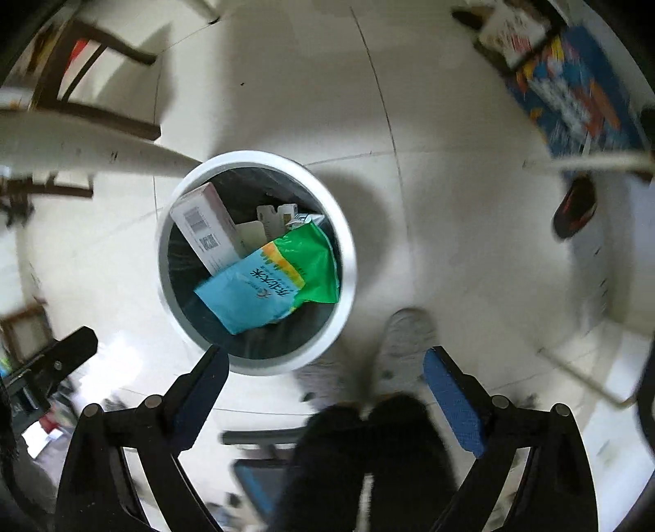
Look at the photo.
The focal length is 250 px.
**Question:** Tell me the distance from the viewpoint to pixel (130,273). A rough figure will do.
**Answer:** 58 cm

**Question:** Pixel (272,385) is less than 100 cm from camera, true? Yes or no?
**Answer:** Yes

**Question:** What distance separates pixel (283,95) from the camera? A rough figure will do.
**Answer:** 44 cm

**Question:** How far from pixel (130,273) is pixel (517,240)? A rough figure will do.
**Answer:** 101 cm

**Question:** Pixel (378,202) is how far from pixel (283,95)? A rough figure will do.
**Answer:** 32 cm

